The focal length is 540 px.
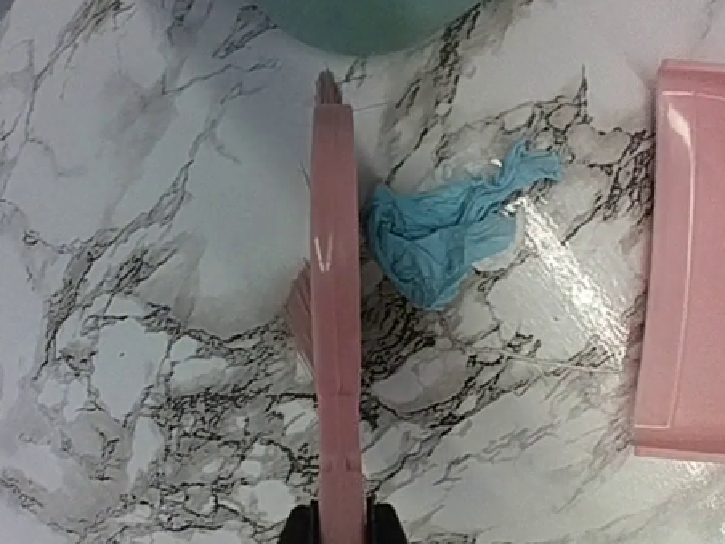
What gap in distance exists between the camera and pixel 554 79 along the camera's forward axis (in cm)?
19.7

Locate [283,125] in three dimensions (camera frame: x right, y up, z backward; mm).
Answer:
(-34, 63, -225)

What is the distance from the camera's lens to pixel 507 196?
0.18 metres

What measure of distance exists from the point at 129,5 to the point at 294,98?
0.385ft

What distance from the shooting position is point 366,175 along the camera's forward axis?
21.7cm

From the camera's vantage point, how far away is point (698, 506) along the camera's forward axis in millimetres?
186

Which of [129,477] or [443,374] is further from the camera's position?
[129,477]

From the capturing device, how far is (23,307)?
266 mm

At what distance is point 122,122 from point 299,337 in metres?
0.14

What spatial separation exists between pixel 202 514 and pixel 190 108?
0.643 ft

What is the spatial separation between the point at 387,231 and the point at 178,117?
0.12 metres

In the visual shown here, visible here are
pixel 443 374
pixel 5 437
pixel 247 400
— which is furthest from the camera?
pixel 5 437

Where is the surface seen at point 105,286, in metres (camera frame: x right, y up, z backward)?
(-0.129, -0.008, -0.250)

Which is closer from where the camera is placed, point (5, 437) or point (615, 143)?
point (615, 143)

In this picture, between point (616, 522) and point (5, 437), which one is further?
point (5, 437)

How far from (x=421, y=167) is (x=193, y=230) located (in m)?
0.11

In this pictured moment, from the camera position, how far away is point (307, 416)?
22.6 centimetres

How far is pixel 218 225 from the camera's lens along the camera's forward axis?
0.766ft

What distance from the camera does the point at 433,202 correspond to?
18.2 cm

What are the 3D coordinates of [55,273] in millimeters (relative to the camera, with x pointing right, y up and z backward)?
(-165, -2, -259)

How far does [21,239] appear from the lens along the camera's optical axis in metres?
0.27

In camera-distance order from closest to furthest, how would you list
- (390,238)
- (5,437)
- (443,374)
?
(390,238)
(443,374)
(5,437)
